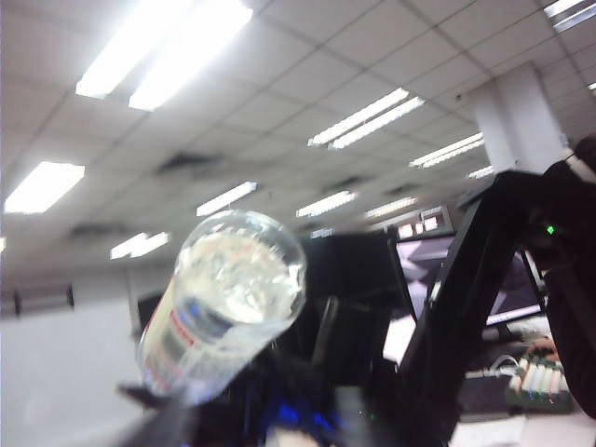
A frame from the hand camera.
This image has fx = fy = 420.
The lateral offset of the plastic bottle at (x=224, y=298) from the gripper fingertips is 2.8 cm left.
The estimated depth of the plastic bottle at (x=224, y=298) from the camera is 19.1 cm.
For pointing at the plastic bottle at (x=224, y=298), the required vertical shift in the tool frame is down.
